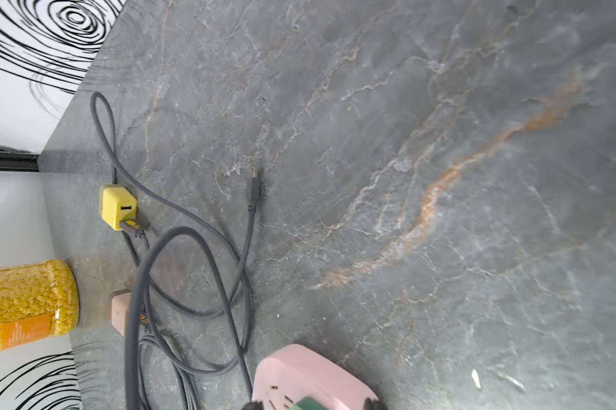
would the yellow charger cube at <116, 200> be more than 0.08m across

no

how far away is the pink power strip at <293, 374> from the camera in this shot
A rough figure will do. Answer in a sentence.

The z-distance from the camera to the pink power strip at <293, 374> is 20cm.

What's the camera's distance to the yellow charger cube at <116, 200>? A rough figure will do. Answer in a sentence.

In this image, the depth of the yellow charger cube at <116, 200> is roughly 37cm.

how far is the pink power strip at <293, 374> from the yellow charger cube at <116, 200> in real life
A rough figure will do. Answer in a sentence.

The distance from the yellow charger cube at <116, 200> to the pink power strip at <293, 374> is 30cm.

